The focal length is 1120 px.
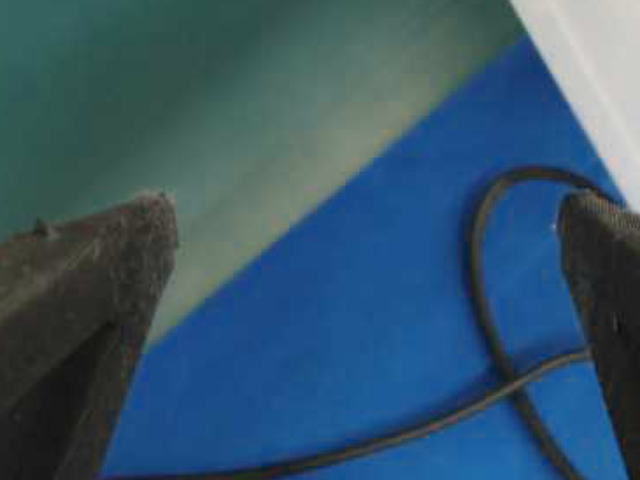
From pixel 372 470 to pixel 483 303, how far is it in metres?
0.058

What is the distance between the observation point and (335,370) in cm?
33.2

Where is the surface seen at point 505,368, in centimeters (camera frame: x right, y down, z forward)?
(5.3, 3.7, 32.1)

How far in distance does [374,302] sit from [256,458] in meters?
0.058

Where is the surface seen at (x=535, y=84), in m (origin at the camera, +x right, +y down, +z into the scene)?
(0.073, -0.052, 0.372)

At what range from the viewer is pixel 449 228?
0.350m

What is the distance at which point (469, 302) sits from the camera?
337 mm

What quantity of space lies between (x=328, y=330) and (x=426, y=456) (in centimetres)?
4.8

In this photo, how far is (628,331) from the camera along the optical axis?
0.449 feet

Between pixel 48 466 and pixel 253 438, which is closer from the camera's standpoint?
pixel 48 466

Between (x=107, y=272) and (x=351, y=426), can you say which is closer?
(x=107, y=272)

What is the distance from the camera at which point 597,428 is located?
315 mm

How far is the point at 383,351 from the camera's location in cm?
33.3

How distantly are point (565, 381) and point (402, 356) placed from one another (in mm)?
48

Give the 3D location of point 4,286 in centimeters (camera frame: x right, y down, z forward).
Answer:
(-3.3, 0.5, 11.8)

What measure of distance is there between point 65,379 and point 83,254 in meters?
0.018

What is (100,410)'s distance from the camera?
141 mm

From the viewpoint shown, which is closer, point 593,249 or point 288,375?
point 593,249

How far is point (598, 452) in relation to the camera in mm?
313

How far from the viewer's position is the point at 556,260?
339 millimetres
